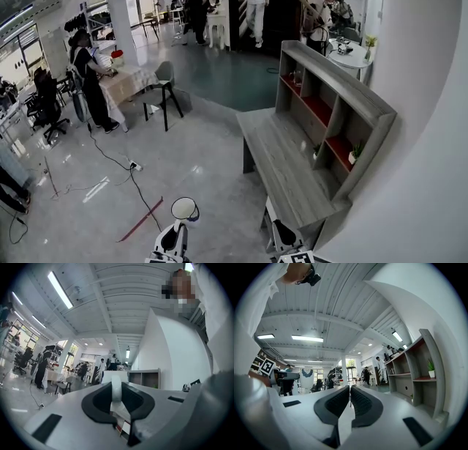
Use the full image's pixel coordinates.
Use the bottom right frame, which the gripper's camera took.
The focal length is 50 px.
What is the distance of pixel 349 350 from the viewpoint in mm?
3234

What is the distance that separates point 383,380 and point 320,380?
425.5cm

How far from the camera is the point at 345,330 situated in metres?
2.093

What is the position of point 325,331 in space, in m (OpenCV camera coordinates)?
(-1.012, -1.055, 2.003)

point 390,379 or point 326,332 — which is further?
point 326,332

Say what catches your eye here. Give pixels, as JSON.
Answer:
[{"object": "shelf", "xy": [417, 369]}]

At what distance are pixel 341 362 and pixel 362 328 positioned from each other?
2.499 m

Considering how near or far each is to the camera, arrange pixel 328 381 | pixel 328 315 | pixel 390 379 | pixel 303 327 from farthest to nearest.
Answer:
pixel 328 381 > pixel 303 327 > pixel 328 315 > pixel 390 379

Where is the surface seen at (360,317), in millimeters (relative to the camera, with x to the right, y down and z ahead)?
(323, -1364, 1593)

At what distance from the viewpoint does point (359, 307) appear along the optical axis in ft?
4.211

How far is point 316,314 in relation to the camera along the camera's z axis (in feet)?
3.843

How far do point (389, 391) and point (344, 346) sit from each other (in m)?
3.265

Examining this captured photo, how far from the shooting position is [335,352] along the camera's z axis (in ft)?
11.679

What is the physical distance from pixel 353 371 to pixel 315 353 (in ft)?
11.984

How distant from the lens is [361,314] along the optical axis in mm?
1507

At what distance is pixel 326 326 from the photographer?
1.783m

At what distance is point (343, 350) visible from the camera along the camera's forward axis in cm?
362.4

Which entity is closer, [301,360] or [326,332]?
[326,332]
